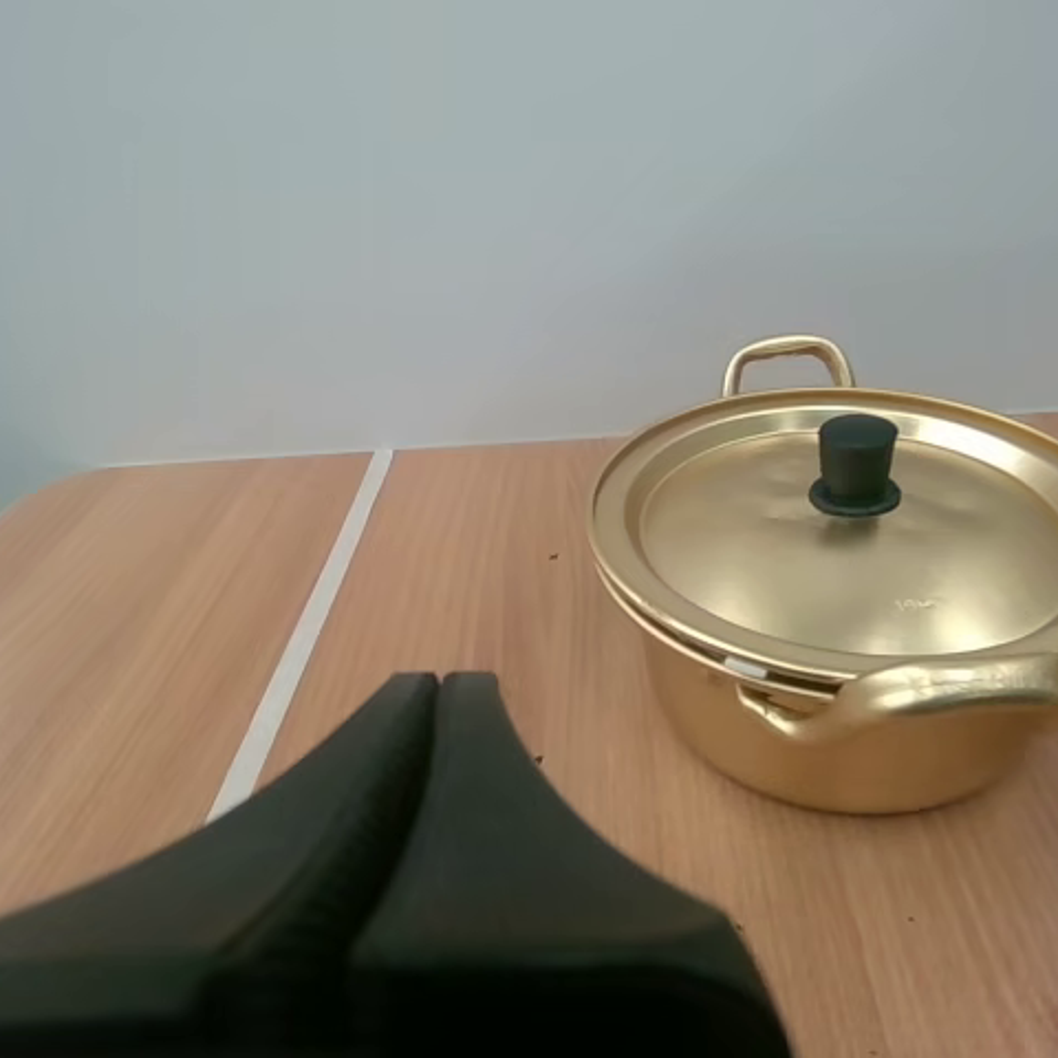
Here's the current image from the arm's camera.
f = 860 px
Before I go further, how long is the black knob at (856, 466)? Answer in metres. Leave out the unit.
0.033
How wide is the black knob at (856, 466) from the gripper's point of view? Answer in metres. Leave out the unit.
0.021
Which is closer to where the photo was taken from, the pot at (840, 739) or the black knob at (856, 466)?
pot
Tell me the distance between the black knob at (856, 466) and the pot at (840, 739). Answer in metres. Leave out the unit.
0.088
